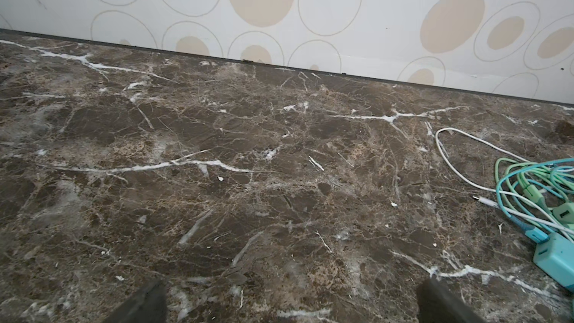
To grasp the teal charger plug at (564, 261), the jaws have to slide right.
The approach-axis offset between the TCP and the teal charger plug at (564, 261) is 126 mm.
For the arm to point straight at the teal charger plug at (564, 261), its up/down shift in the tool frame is 131 mm down.
